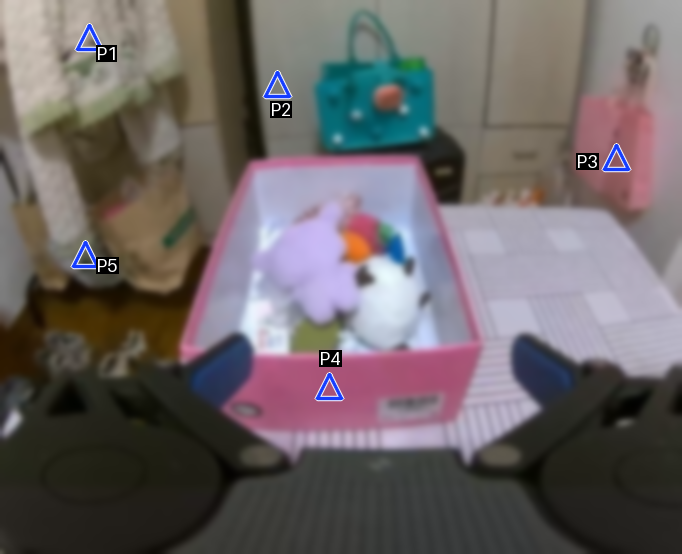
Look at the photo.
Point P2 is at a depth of 1081 mm.
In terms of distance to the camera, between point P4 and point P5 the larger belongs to point P5.
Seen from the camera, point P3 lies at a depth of 901 mm.
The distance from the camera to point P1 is 686 mm.
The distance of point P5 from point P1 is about 689 mm.
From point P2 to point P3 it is 992 mm.
